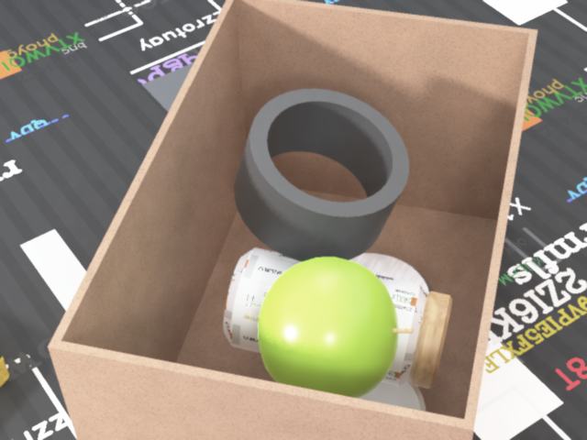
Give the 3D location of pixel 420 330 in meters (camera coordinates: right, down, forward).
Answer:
(0.072, 0.063, 0.605)

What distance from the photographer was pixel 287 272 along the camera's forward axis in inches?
22.04

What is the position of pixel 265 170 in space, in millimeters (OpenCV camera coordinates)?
(-16, -28, 602)

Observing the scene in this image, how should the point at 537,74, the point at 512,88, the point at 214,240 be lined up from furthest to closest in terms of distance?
the point at 537,74, the point at 214,240, the point at 512,88

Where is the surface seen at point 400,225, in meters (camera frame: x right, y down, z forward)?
(0.078, 0.004, 0.781)

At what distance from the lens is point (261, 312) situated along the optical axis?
0.557 m

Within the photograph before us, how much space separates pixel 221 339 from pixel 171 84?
282 mm

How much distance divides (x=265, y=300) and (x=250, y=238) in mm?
219

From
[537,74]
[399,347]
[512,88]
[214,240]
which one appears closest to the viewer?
[399,347]

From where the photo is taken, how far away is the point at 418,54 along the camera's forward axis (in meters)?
0.695

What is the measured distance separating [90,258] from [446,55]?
0.291 metres

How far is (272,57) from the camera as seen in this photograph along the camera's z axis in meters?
0.726

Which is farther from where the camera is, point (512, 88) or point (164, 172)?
point (512, 88)

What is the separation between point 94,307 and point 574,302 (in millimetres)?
351

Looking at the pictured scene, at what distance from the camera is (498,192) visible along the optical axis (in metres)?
0.763

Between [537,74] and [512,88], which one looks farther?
[537,74]

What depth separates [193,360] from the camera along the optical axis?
70.0 cm

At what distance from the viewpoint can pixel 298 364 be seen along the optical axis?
0.535 m

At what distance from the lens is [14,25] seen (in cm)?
97.5

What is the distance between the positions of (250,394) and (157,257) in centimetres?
16.2

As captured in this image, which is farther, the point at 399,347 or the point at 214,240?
the point at 214,240

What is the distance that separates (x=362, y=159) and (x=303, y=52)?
9.8 cm

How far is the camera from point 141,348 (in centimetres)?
62.5
